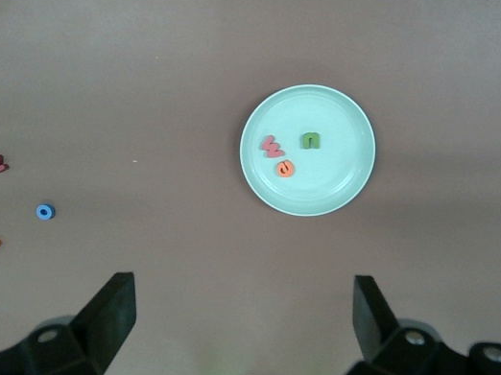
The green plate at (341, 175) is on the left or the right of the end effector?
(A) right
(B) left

(A)

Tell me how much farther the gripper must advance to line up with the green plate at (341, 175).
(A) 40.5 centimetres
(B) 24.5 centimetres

(A)

